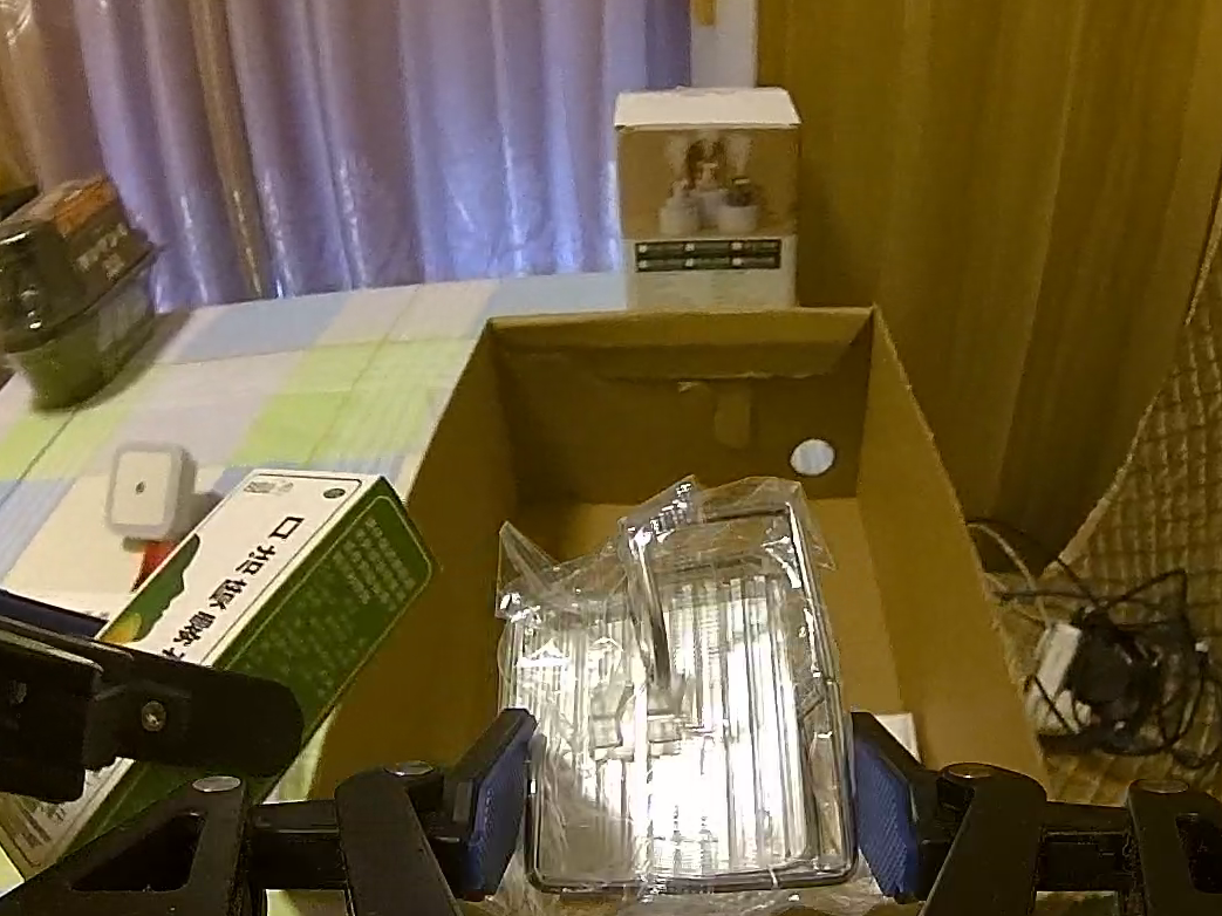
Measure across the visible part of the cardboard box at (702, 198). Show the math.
True size ≈ 12.8 cm
Endpoints: (619, 198), (796, 198)
Size in the image = 796 - 619 = 177 px
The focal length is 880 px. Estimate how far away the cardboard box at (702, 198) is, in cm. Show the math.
Distance = focal length · true size / size in the image = 880 · 12.8 / 177 = 63.6 cm
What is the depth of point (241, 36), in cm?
126.2
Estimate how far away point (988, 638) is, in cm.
27.6
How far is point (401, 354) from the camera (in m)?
0.692
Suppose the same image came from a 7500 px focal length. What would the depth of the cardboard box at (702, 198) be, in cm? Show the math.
Distance = focal length · true size / size in the image = 7500 · 12.8 / 177 = 542.4 cm
